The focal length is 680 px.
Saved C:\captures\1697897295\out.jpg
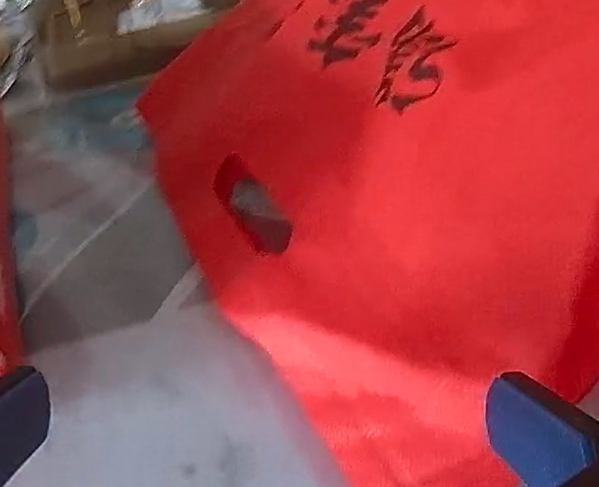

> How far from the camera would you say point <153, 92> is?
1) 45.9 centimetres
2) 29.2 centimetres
1)
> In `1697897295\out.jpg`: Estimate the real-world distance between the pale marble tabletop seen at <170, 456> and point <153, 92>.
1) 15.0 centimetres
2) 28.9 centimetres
2)
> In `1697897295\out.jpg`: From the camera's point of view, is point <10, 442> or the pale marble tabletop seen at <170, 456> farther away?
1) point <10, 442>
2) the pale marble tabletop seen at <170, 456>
2)
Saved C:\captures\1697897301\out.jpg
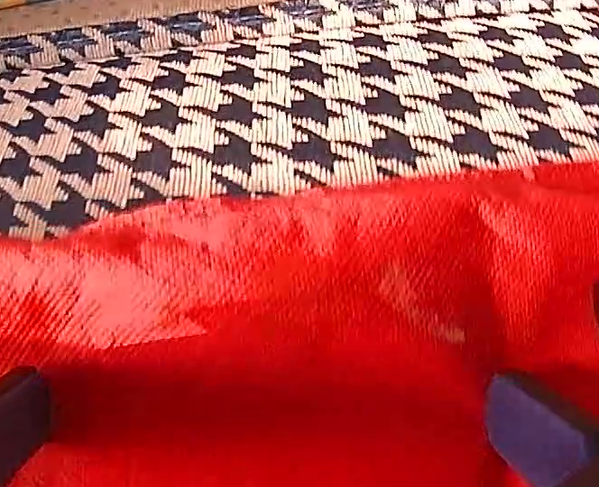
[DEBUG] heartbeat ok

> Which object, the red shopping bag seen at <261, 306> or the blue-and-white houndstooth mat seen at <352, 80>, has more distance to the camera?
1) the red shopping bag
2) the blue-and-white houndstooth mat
2)
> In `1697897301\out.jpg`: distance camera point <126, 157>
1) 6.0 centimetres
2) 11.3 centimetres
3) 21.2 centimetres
3)
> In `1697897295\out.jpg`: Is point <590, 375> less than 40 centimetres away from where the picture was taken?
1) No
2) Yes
2)
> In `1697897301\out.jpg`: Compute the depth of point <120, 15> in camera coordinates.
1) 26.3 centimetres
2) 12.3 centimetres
1)
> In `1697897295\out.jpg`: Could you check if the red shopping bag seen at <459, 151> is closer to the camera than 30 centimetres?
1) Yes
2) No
1)
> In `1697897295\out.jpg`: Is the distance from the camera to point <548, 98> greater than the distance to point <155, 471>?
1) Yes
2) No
2)
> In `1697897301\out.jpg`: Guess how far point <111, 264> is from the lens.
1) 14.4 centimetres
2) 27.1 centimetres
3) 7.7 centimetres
1)
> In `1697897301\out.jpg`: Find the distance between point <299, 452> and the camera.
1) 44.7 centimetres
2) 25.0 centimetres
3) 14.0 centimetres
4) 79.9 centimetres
3)
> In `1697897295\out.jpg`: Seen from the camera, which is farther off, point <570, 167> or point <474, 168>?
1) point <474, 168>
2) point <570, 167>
1)
